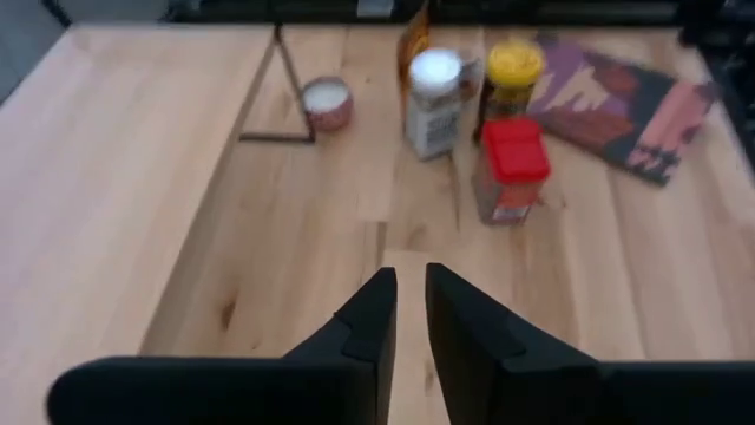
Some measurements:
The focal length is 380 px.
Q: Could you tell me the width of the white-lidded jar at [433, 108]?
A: 4.9 centimetres
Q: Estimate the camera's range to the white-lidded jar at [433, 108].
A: 34.9 centimetres
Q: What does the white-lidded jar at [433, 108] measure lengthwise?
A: 10.7 centimetres
